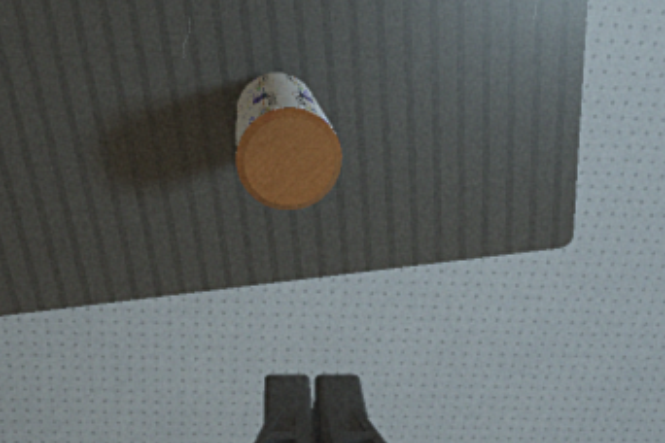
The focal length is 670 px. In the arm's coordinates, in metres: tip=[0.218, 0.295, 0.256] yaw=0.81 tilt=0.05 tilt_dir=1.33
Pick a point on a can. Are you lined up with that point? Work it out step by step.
Can: at (284, 144)
Spot straight below the gripper: (272, 172)
Error right in the picture: about 0.006 m
Error up in the picture: about 0.014 m
Picture right, in the arm's axes = (cos(yaw), sin(yaw)) = (cos(0.81), sin(0.81)) = (0.689, 0.724)
Picture up, in the arm's axes = (-sin(yaw), cos(yaw)) = (-0.724, 0.689)
Move = error right * picture right + error up * picture up = 0.006 * (0.689, 0.724) + 0.014 * (-0.724, 0.689) = (-0.006, 0.014) m
Goal = tip + move = (0.218, 0.295) + (-0.006, 0.014) = (0.212, 0.309) m
Length of the move = sqrt((-0.006)^2 + 0.014^2) = 0.015 m
Lined up (within 0.02 m)? 0.015 < 0.02, so yes
